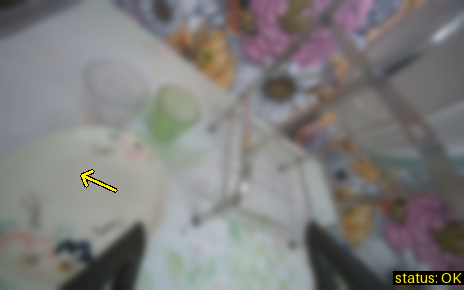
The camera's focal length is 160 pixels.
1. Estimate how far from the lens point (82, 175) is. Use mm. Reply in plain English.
It's 241 mm away.
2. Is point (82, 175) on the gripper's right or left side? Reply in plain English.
Point (82, 175)? left.
